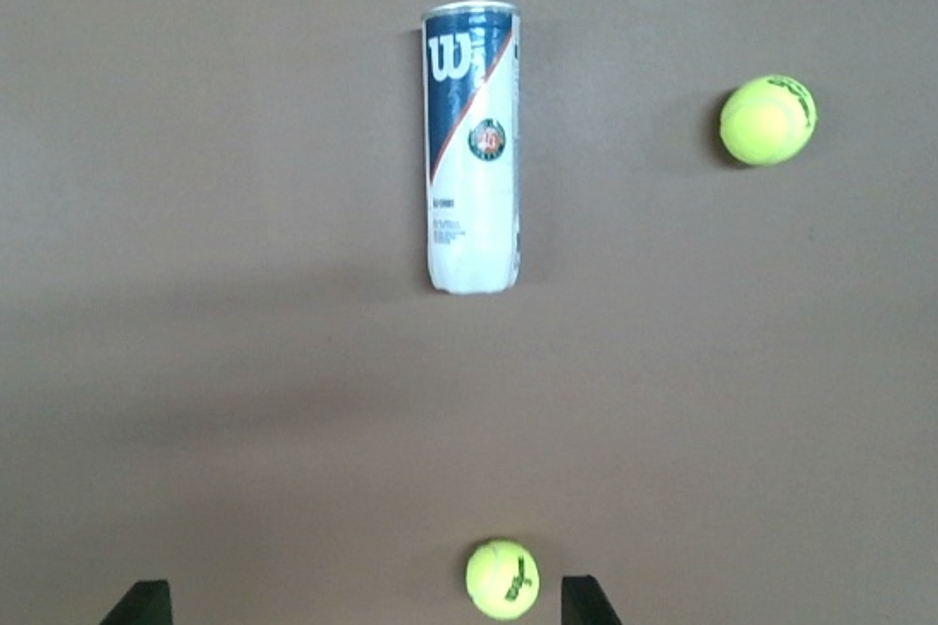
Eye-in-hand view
What width must the gripper clear to close on the can? Answer in inches. Tell me briefly. Looks like 2.7 inches.
What depth does the camera see the can at? Answer in inches. Tell me briefly. 18.4 inches, roughly.
Length of the can (longest side)? Answer in inches. Tell me briefly. Roughly 8.2 inches.
